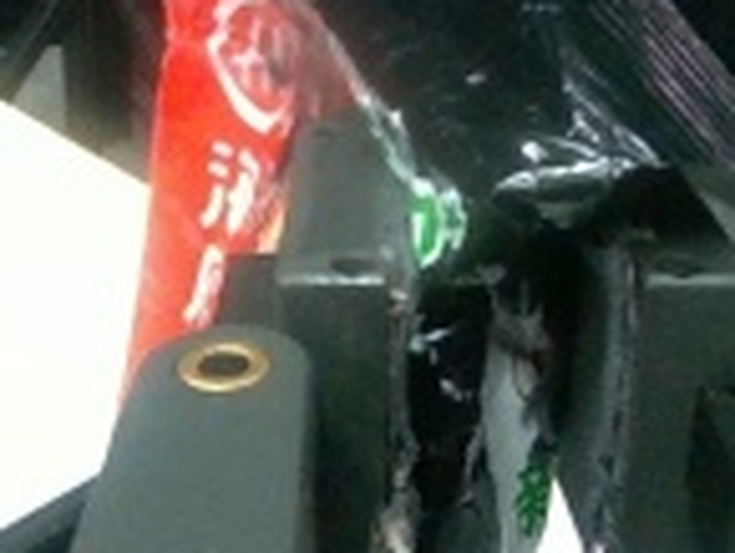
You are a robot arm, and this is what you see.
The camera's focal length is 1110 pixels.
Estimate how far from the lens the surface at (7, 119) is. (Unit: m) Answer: 0.651 meters
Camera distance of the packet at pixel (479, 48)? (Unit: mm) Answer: 100 millimeters
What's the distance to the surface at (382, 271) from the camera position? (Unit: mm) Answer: 79 millimeters
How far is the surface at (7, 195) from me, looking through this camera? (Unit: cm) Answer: 58.9 centimeters
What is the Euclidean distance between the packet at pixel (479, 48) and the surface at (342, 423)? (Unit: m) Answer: 0.039 meters
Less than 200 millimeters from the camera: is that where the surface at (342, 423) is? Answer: Yes
